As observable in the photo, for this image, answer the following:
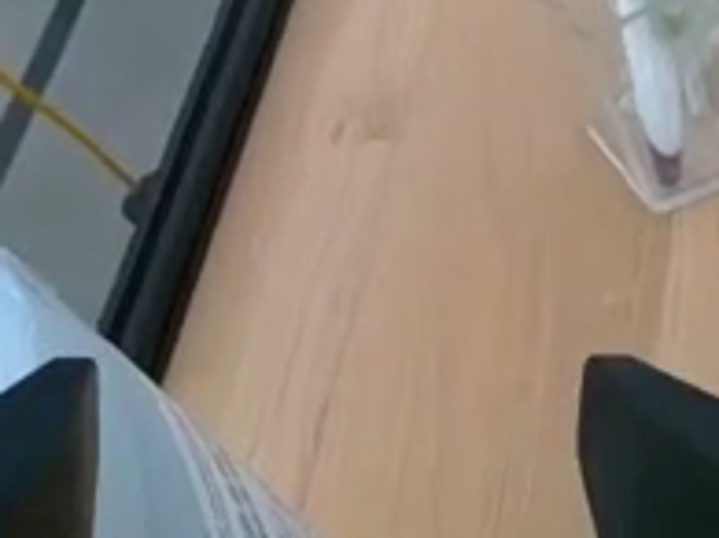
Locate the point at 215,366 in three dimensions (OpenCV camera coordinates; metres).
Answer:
(-0.048, 0.031, 0.388)

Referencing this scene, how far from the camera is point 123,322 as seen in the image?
393mm

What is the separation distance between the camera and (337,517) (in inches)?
13.47

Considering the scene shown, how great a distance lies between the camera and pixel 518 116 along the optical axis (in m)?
0.40

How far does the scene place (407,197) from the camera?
1.301 ft

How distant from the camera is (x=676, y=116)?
0.33 metres

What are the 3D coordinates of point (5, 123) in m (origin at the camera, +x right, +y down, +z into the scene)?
(-0.594, -0.243, 1.938)

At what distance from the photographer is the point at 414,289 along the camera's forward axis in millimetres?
374

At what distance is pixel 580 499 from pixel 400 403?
0.06 metres

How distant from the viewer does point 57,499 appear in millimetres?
88

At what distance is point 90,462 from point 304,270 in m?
0.30

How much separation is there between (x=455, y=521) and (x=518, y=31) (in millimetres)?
176

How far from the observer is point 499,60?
0.41 m

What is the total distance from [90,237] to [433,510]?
143.1 cm

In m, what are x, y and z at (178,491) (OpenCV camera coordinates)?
(-0.021, 0.025, 0.136)

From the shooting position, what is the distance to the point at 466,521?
327mm

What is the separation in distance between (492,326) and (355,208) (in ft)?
0.23
